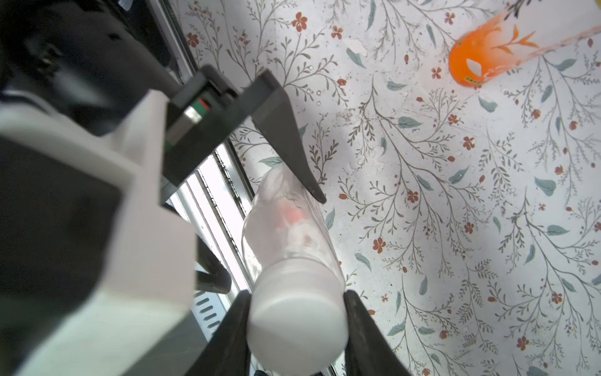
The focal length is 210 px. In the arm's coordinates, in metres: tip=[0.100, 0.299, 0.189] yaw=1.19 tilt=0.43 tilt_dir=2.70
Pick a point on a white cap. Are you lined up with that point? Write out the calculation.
White cap: pixel (297, 332)
Where the gripper would land: (299, 304)
Offset right in the image: about -0.002 m
Offset up in the image: about 0.001 m
Image right, in the arm's axes = (cos(yaw), sin(yaw)) = (cos(1.19), sin(1.19)) = (0.372, 0.928)
Image up, in the arm's axes = (-sin(yaw), cos(yaw)) = (-0.928, 0.372)
Move = offset right * image right + offset up * image up = -0.002 * (0.372, 0.928) + 0.001 * (-0.928, 0.372) = (-0.002, -0.001) m
Goal = tip + move = (0.100, 0.299) + (-0.002, -0.001) = (0.098, 0.298) m
Length of the move = sqrt((-0.002)^2 + (-0.001)^2) = 0.002 m
Lined up (within 0.02 m)? 0.002 < 0.02, so yes
